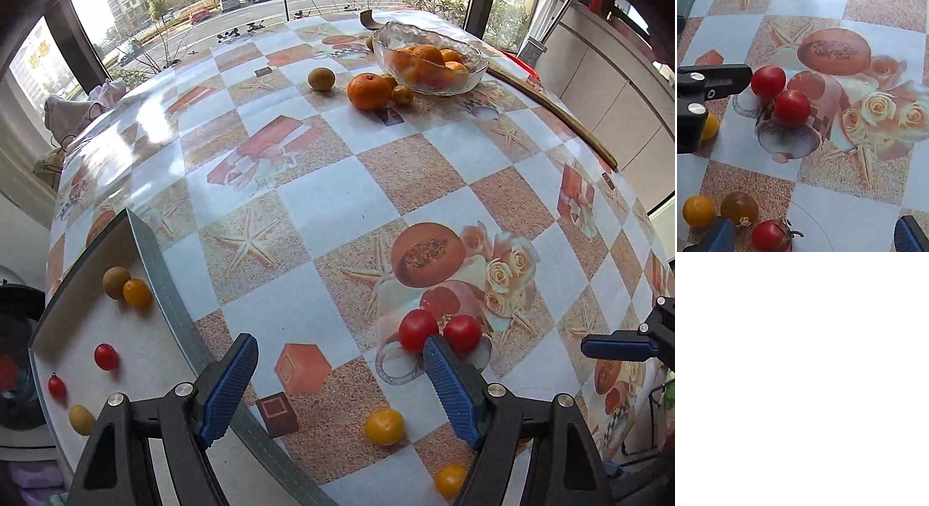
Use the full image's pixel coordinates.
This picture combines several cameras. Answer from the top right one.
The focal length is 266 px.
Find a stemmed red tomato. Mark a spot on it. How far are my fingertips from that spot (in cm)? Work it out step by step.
Where the fingertips would meet: pixel (815, 225), depth ≈ 12.9 cm
Stemmed red tomato: pixel (772, 237), depth ≈ 13.9 cm
Forward = object depth − fingertip depth = 13.9 − 12.9 = 1.0 cm
Right of the fingertips ≈ -2.4 cm
Down from the fingertips ≈ 1.0 cm
Total distance = √(forward² + right² + down²) = √(1.0² + (-2.4)² + 1.0²) = 2.8 cm
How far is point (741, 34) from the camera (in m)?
0.20
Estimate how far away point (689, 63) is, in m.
0.20
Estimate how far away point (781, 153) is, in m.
0.17
